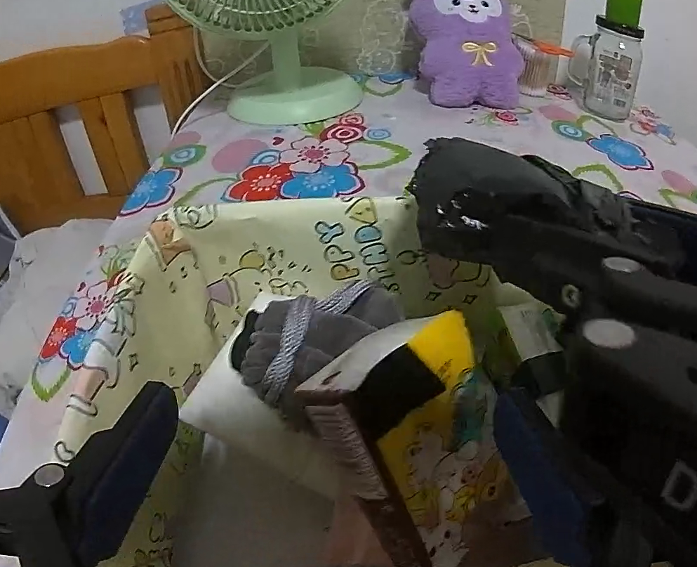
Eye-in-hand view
Input: Let me know the depth of the cartoon tissue pack at column 434, row 452. Use metres. Number only.
Output: 0.111
Input: dist the fabric bin at column 258, row 242 to the cartoon tissue pack at column 434, row 452? Use metres. Number only.
Output: 0.115
Input: Identify the one closer to the camera: pixel column 409, row 400 or the fabric bin at column 258, row 242.
Output: pixel column 409, row 400
Input: Quick one: depth of pixel column 342, row 303? Use metres. Number only.
Output: 0.152
Input: In this image, which is closer: pixel column 288, row 551 or pixel column 359, row 551?
Output: pixel column 359, row 551
Input: Which is the closer of the two, pixel column 424, row 197 or pixel column 56, row 150?
Output: pixel column 424, row 197
Input: Depth of pixel column 159, row 173 from the viewer? Use metres. Number only.
Output: 0.402
